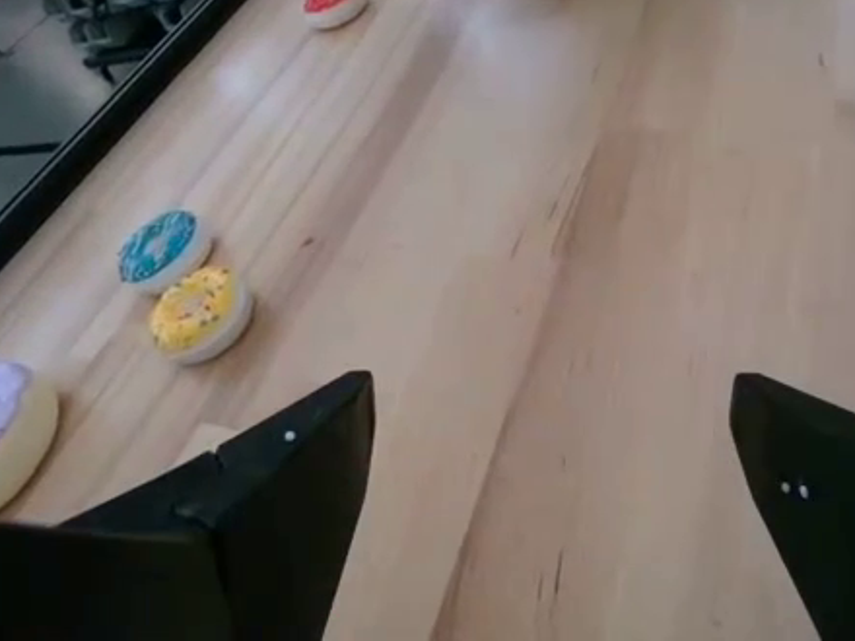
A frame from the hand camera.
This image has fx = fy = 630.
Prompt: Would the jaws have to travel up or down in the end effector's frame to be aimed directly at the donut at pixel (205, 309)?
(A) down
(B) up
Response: A

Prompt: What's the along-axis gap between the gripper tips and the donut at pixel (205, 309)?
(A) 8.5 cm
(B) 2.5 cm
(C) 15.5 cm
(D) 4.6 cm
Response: C

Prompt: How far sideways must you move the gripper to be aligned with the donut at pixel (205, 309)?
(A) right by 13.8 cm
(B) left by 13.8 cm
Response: B

